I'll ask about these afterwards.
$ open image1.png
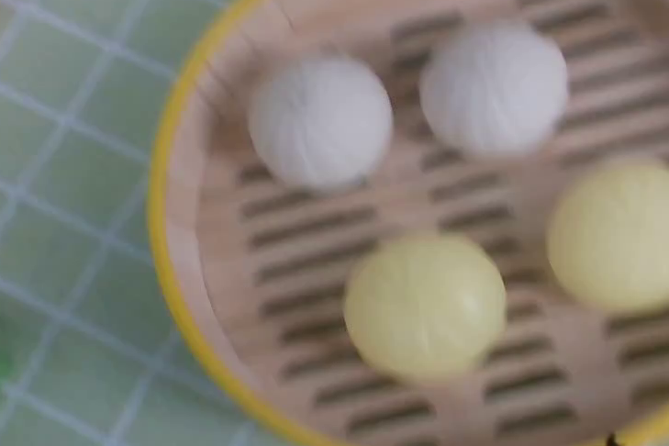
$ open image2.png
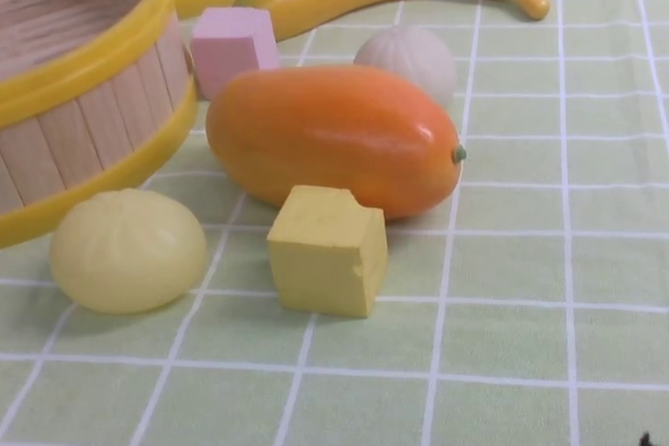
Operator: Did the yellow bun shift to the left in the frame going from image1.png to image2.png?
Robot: yes
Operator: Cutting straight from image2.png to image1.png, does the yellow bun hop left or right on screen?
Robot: right
